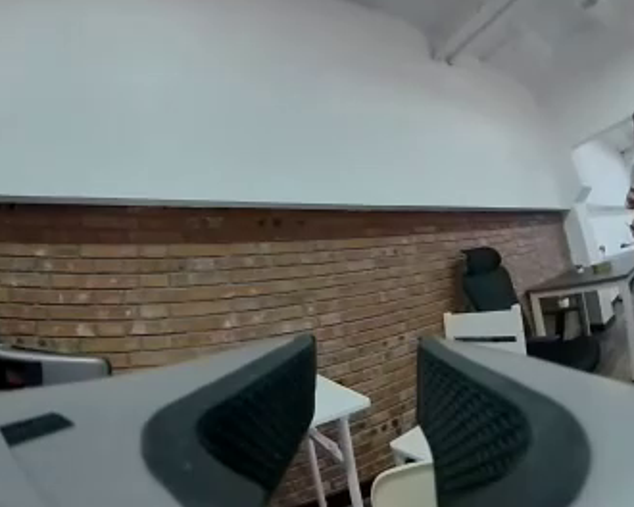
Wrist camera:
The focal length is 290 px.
The surface at <531, 127> — depth, in metres?
The camera is 2.35m from the surface at <531, 127>.
The surface at <387, 6> — depth, in metres?
The camera is 1.73m from the surface at <387, 6>.
The surface at <546, 285> — depth, in metres?
The camera is 1.93m from the surface at <546, 285>.
The surface at <504, 33> — depth, in metres?
The camera is 1.91m from the surface at <504, 33>.
